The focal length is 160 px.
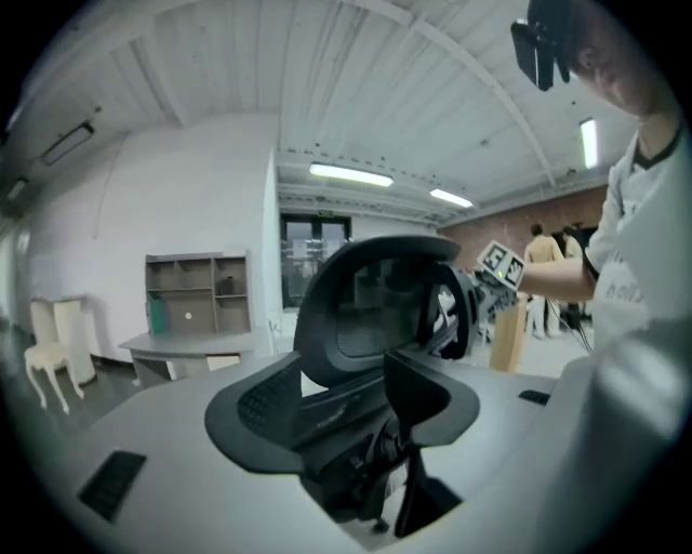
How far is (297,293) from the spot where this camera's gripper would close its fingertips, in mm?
3955

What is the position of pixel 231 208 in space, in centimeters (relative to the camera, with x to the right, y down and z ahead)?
(-91.3, -52.7, 111.2)

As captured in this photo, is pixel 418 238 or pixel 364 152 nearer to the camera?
pixel 418 238

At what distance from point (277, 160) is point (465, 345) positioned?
265.9cm

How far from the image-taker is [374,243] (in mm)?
164

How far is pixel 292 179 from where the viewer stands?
103.43 inches

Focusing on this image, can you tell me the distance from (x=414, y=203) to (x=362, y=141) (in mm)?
2319

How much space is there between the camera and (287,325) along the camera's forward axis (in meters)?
1.849

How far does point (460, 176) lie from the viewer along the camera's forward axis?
2586 mm

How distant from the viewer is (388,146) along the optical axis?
77.40 inches

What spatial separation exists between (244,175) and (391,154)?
6.901 feet

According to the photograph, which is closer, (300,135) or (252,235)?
(252,235)

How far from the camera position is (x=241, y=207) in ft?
3.739

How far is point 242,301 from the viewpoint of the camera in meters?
1.088

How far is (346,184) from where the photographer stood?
287.5cm

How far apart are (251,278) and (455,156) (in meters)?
3.269

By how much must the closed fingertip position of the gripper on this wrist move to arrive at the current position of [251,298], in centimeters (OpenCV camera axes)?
(-67.7, 12.2, 95.7)

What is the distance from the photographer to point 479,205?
143.34 inches

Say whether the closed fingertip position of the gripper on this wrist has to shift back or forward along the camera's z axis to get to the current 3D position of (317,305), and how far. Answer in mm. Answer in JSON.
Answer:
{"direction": "forward", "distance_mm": 62}

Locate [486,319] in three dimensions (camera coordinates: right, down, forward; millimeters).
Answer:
(296, 97, 274)

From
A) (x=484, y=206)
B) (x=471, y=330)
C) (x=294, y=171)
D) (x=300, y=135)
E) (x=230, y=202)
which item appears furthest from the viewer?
(x=484, y=206)

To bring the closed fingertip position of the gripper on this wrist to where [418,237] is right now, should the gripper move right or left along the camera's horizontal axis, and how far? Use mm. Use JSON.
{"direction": "right", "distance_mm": 80}

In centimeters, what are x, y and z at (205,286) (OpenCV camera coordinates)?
(-104.7, 9.5, 100.9)

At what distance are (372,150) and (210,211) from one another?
2229 mm

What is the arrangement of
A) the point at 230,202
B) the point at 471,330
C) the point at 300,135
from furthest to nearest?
the point at 300,135 > the point at 230,202 > the point at 471,330

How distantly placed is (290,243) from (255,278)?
2836mm

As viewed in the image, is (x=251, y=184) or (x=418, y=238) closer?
(x=418, y=238)
